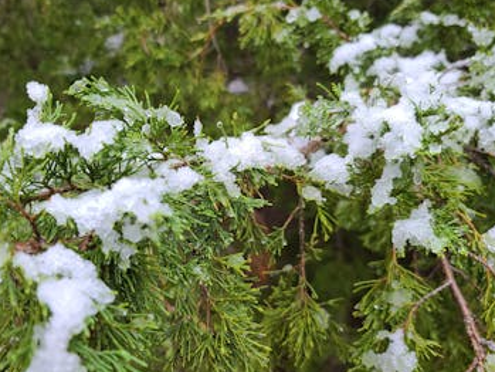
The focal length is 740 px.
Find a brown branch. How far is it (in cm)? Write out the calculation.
Pixel: (465, 313)
Edge pixels: (443, 256), (482, 362)
Size in pixels = √((482 - 443)² + (362 - 256)²) = 113 px
Actual size ≈ 6.7 cm
Depth = focal length · actual size / size in pixels = 740 · 6.7 / 113 = 43.9 cm
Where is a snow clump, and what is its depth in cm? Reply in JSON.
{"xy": [56, 335], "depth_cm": 30.0}
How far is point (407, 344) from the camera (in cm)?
45.4
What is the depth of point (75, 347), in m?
0.302
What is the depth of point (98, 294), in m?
0.317
